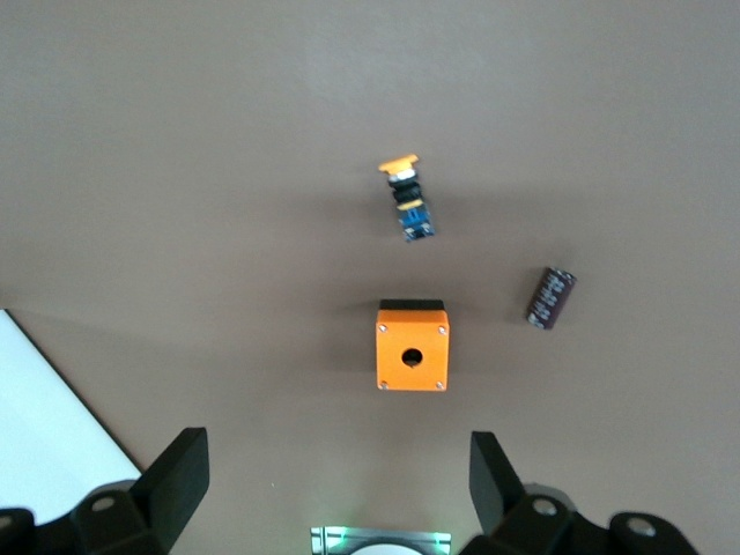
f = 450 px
To grasp the orange box at (412, 326), what opening width is needed? Answer: ~7.2 cm.
From this vantage point, how far off is the orange box at (412, 326)? Answer: ~44.5 cm.
